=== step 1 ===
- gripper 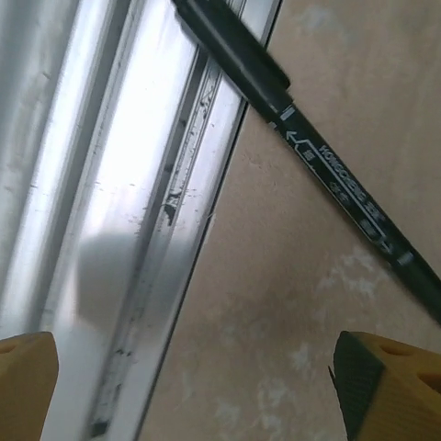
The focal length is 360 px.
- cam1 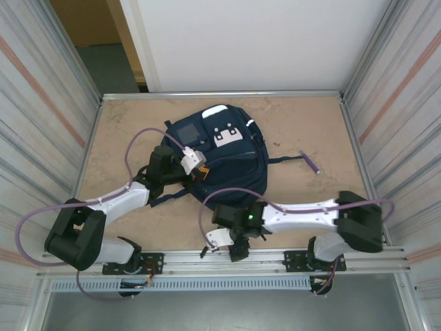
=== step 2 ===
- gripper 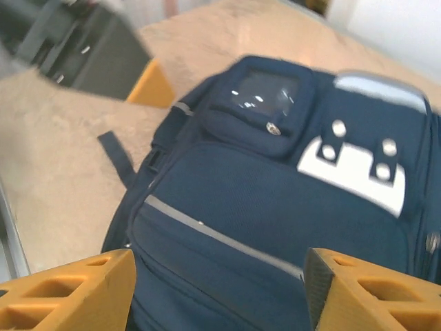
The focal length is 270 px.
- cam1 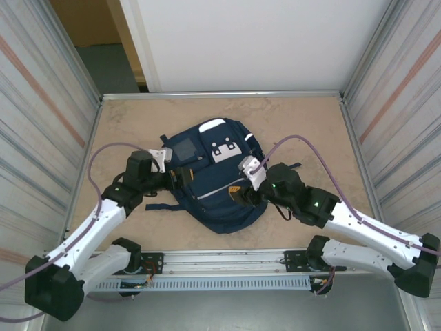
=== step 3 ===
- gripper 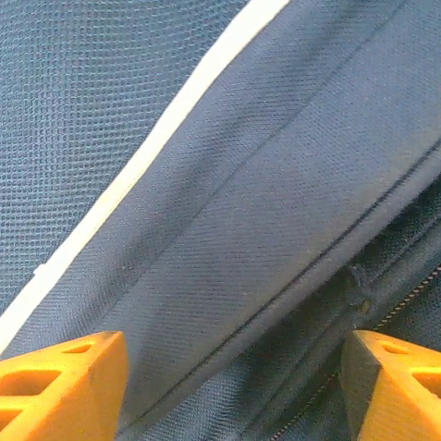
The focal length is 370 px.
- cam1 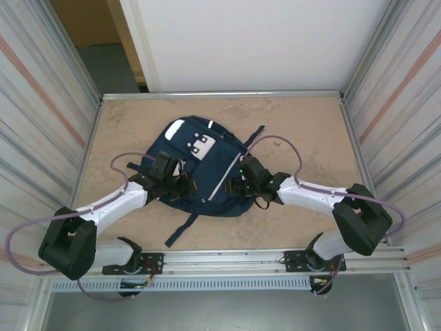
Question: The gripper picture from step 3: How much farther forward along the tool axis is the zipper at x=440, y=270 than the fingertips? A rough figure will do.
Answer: 10 millimeters.

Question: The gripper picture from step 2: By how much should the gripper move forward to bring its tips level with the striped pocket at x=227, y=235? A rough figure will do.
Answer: 124 millimeters.

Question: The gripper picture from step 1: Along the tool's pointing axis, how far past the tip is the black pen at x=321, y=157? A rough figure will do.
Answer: 37 millimeters.

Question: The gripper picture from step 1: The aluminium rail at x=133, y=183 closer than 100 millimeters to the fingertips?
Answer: Yes.

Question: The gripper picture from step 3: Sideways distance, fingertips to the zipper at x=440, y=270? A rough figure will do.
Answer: Right: 53 millimeters.

